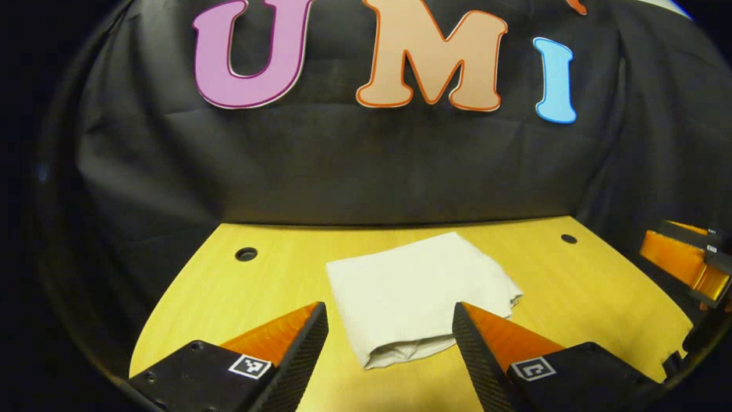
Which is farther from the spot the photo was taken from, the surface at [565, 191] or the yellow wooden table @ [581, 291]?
surface at [565, 191]
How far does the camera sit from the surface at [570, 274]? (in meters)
0.37
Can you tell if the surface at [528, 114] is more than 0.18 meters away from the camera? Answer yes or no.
Yes
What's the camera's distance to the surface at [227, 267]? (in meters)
0.46
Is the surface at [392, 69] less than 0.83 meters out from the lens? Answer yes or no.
Yes
